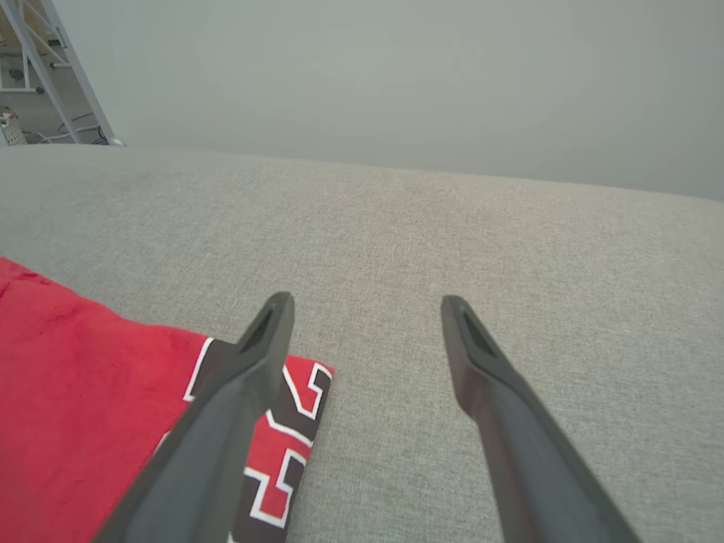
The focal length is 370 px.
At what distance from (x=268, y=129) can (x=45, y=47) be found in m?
2.632

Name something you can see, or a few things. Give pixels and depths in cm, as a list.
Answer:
- garment (23,391): 17.6 cm

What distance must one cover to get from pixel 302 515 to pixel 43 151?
585mm

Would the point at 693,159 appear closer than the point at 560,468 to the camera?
No

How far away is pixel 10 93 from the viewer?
70.82 inches

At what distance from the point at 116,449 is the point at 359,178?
12.36 inches

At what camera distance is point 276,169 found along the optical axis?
413 mm

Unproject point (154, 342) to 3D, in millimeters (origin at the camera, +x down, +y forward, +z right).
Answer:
(38, 195, -111)

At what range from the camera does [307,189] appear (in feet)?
1.219

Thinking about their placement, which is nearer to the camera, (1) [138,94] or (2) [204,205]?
(2) [204,205]

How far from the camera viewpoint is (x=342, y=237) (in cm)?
30.8

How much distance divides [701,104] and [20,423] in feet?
2.453

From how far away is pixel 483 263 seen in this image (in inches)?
11.19

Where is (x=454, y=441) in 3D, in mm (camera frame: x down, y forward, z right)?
(88, 192, 47)

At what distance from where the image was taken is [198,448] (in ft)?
0.209

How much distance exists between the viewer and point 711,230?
1.082ft

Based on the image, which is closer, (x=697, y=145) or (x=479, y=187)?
(x=479, y=187)

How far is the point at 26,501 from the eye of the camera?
146mm
